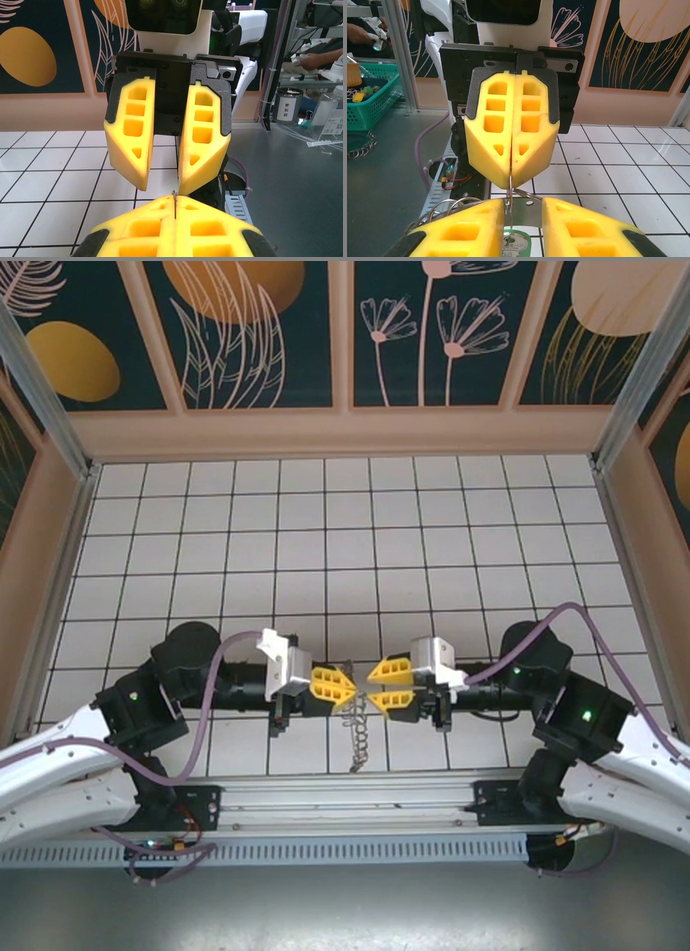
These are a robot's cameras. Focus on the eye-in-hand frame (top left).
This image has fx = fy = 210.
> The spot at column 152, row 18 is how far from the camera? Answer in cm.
Estimated at 12.7 cm.
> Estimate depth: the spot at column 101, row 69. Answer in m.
I'd estimate 0.674 m.
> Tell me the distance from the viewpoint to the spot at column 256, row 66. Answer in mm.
459 mm or so.
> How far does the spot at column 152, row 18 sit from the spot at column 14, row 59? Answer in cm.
Best guess: 72.7 cm.
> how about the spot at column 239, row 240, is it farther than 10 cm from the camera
No
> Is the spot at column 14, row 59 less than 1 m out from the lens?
Yes
